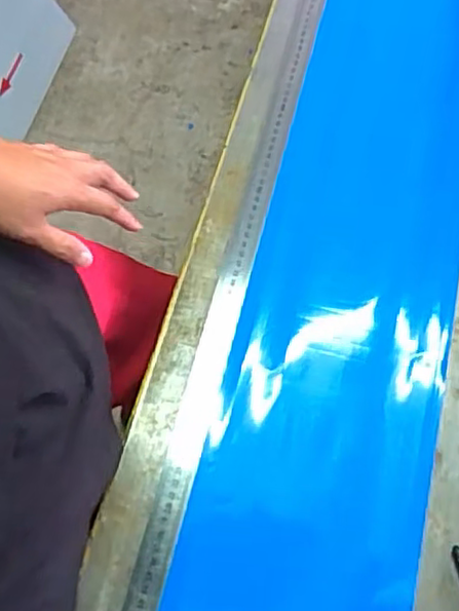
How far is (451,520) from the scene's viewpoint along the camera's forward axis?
1.792 ft

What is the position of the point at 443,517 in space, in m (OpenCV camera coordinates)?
(0.171, 0.167, 0.549)

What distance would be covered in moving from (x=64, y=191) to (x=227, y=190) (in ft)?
0.601

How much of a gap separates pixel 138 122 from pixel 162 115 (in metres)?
0.060

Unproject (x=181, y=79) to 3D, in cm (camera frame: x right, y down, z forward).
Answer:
(-11.5, -54.6, 158.9)

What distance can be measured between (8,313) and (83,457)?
4.87 inches

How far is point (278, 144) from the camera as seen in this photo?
0.677m

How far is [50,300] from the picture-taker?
1.787 ft

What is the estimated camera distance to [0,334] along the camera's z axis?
0.458 meters

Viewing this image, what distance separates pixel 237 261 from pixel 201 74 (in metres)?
1.077

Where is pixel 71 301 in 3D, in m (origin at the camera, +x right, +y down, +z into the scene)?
(-0.130, -0.006, 0.574)

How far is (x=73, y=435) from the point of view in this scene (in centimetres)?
50.9

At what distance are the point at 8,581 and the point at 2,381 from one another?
11.9 cm

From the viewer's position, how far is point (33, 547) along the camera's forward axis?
46.3 centimetres

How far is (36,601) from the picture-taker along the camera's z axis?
18.59 inches

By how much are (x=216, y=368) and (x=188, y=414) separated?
0.163 feet

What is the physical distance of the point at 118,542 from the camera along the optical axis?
568 millimetres

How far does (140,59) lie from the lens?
1.620 m
